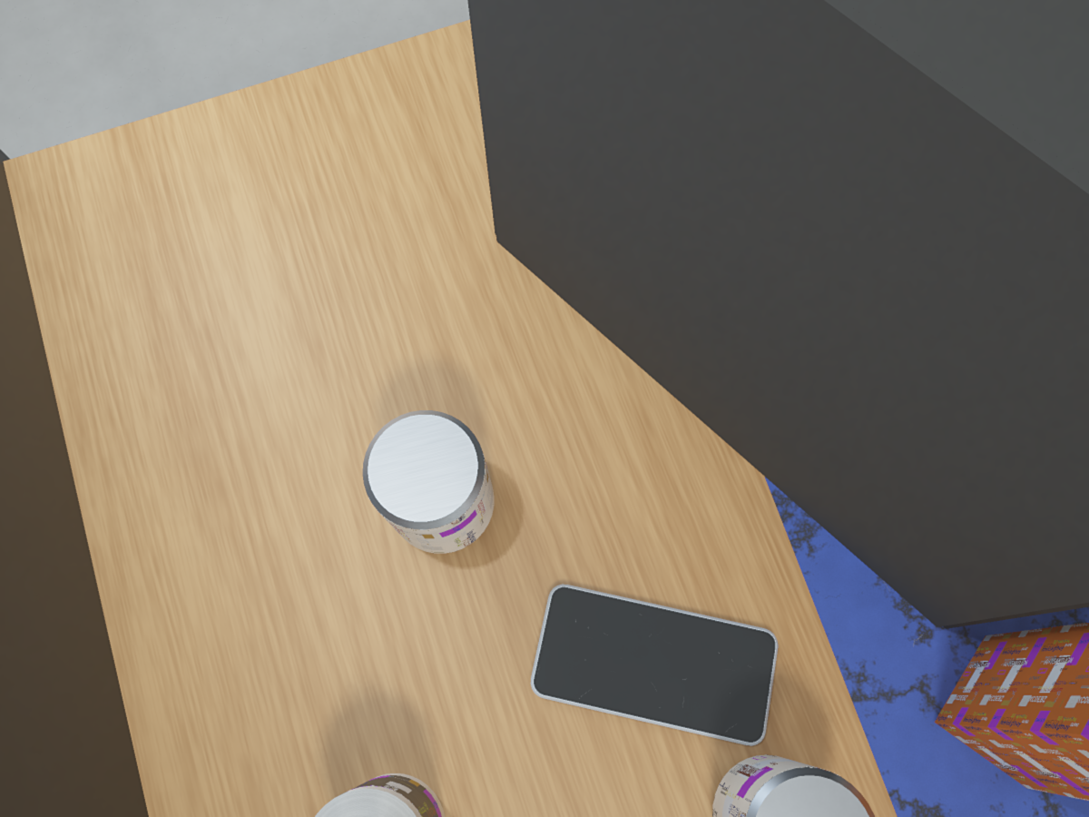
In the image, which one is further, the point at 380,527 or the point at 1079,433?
the point at 380,527

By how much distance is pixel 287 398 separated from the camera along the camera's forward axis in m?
0.694

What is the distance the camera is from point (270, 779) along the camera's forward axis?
61.9cm

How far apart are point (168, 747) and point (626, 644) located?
0.312 metres

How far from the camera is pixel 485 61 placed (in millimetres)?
512

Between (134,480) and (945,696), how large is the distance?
1.908 feet

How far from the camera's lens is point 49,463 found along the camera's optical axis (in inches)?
25.46

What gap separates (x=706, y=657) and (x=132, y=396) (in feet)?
1.484

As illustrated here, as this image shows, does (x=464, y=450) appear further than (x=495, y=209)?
No

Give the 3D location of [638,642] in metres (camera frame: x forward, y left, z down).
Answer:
(0.635, -0.063, 0.157)

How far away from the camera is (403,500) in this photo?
560 millimetres

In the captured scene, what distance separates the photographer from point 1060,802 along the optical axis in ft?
2.010

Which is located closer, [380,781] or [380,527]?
[380,781]

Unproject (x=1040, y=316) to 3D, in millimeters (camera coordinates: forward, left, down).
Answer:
(336, -176, -33)

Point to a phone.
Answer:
[655,664]

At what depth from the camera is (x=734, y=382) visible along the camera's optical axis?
0.588 m

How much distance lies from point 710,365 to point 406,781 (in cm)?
32.2

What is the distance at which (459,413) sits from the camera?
0.690 metres
